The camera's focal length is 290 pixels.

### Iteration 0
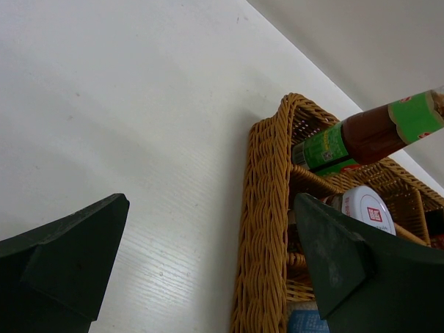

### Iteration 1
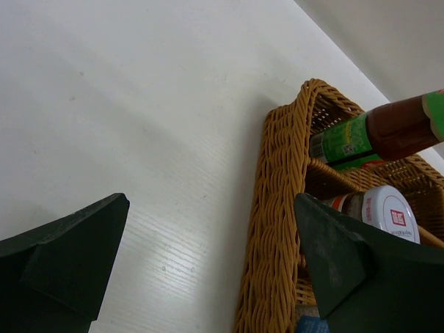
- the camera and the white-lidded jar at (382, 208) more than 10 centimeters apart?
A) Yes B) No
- A
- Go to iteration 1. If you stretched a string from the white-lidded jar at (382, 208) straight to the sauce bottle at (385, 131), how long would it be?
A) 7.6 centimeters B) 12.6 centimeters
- A
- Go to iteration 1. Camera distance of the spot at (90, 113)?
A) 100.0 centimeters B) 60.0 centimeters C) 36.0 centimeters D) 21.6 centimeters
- D
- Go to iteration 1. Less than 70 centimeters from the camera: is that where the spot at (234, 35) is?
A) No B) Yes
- B
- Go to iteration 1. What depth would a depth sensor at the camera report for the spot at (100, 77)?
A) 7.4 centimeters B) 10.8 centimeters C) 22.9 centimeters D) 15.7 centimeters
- C
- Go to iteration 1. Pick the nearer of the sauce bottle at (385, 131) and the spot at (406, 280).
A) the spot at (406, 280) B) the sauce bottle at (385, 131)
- A
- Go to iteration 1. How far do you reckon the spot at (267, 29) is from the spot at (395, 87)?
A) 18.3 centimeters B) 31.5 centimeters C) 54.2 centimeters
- B
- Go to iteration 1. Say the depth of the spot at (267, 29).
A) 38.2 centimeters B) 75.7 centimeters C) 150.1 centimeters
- A
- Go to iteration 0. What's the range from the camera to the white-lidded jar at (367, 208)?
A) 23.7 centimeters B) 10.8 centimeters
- A
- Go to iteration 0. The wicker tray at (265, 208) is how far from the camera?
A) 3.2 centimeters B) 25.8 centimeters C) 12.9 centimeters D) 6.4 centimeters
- B
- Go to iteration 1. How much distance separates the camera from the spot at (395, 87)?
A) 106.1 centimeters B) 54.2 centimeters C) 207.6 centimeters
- B
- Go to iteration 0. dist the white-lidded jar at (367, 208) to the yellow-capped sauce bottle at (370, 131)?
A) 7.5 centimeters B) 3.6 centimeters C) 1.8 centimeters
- A
